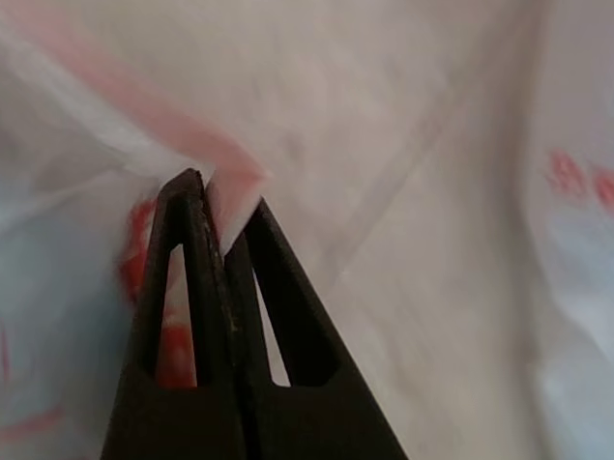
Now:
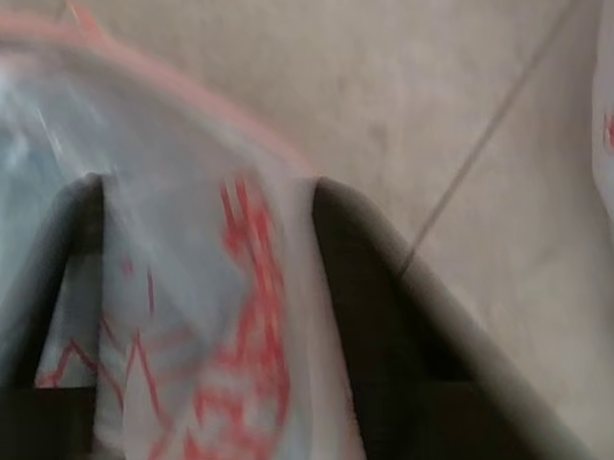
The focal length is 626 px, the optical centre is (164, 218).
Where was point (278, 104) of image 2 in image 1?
[182, 104]
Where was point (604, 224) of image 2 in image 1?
[521, 264]
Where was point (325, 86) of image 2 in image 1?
[237, 87]
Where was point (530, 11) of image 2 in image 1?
[465, 24]
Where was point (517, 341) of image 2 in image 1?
[424, 386]
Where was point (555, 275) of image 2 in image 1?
[467, 317]
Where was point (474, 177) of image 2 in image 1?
[393, 204]
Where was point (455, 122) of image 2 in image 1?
[378, 141]
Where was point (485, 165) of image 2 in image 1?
[406, 192]
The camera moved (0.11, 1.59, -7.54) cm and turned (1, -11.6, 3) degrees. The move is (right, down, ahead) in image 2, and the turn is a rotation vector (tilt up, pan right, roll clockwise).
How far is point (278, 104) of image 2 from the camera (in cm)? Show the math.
Match in image 1: (182, 104)
Lens distortion: small
With the camera's turn undone = (182, 104) rotated by (-1, 11.6, -3) degrees = (305, 108)
Shift in x = 305 − 278 = 27 px
Pixels from centre = 305 − 164 = 141 px
Depth = (focal length × move right − pixels from centre × move ahead) ÷ shift = (626 × 0.11 − 141 × (-7.54)) ÷ 27 = (68.86 − (-1063.14)) ÷ 27 = 1132 ÷ 27 = 41.9 cm
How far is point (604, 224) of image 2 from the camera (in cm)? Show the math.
Match in image 1: (521, 264)
Lens distortion: small
With the camera's turn undone = (521, 264) rotated by (-1, 11.6, -3) degrees = (717, 258)
Shift in x = 717 − 604 = 113 px
Pixels from centre = 717 − 164 = 553 px
Depth = (focal length × move right − pixels from centre × move ahead) ÷ shift = (626 × 0.11 − 553 × (-7.54)) ÷ 113 = (68.86 − (-4169.62)) ÷ 113 = 4238.48 ÷ 113 = 37.5 cm
